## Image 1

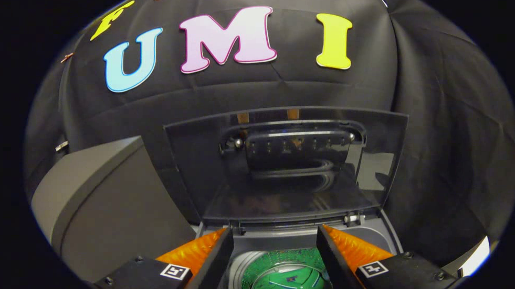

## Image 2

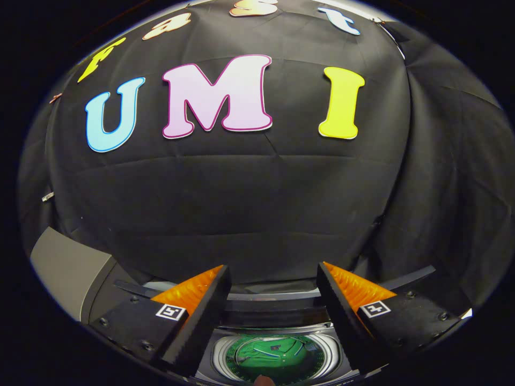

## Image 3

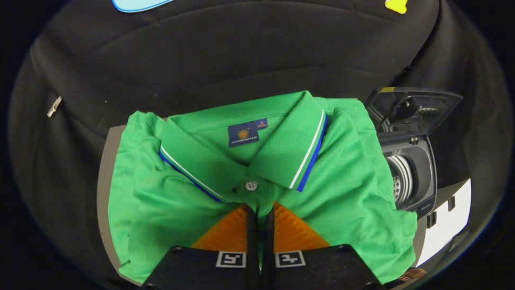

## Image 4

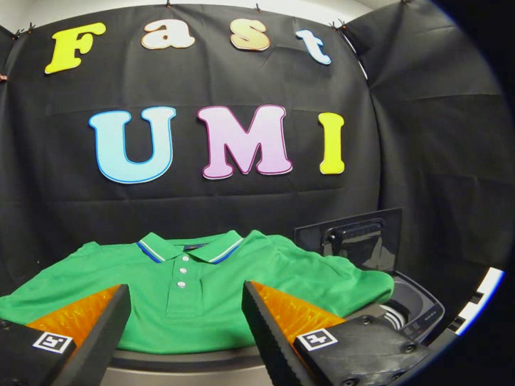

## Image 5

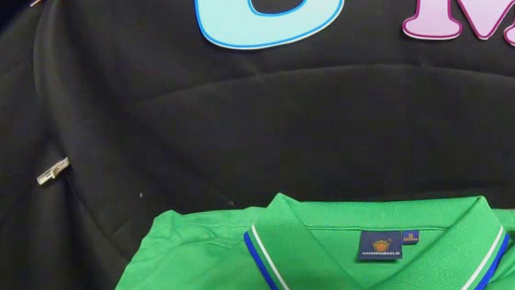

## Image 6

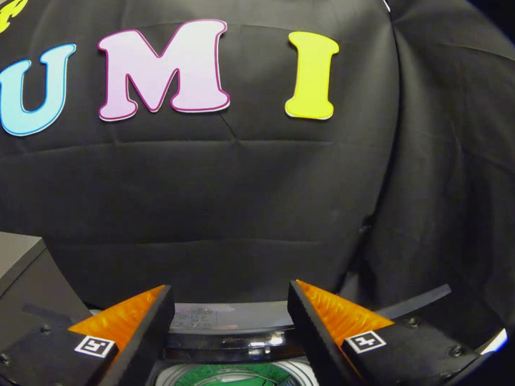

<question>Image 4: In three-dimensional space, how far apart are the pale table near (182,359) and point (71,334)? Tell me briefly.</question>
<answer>About 9.3 cm, straight-line.</answer>
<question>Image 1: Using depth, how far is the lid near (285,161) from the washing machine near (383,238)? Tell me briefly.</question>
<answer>My estimate is 24.7 cm.</answer>
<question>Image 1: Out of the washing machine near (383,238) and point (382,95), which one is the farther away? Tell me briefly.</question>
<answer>I think point (382,95).</answer>
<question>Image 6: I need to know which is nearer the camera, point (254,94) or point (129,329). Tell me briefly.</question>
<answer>Point (129,329) is the nearer one.</answer>
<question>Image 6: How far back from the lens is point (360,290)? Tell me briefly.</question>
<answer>80.6 cm.</answer>
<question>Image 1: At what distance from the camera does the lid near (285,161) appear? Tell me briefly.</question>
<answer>I'd say 21.7 cm.</answer>
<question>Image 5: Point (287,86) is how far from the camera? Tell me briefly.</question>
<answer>Around 61.6 cm.</answer>
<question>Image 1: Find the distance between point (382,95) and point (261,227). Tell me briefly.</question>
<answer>Straight line: 75.1 cm.</answer>
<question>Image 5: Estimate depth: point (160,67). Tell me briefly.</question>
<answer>About 65.0 cm from the camera.</answer>
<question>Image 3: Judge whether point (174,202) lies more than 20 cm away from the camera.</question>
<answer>no</answer>
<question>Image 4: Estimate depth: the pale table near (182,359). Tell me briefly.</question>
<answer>Its depth is about 12.0 cm.</answer>
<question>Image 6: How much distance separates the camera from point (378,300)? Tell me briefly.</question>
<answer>It's roughly 71.7 cm from the lens.</answer>
